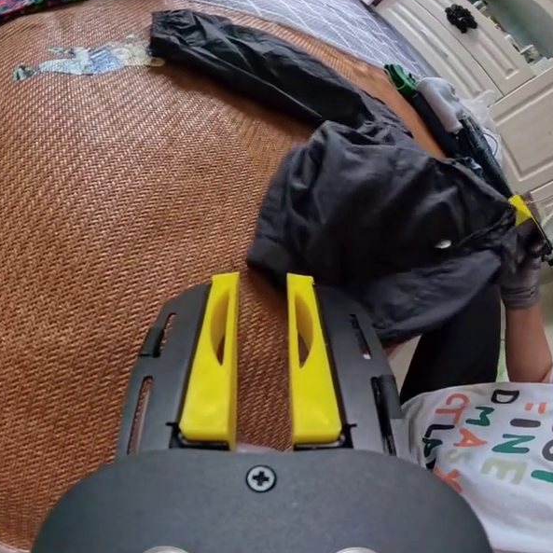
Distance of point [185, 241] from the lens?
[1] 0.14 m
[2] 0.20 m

[2]

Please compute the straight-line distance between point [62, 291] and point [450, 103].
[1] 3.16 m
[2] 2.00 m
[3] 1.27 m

[3]

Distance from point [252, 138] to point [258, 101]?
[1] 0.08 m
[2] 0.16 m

[1]

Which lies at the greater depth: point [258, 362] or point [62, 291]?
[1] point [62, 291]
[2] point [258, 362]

[2]

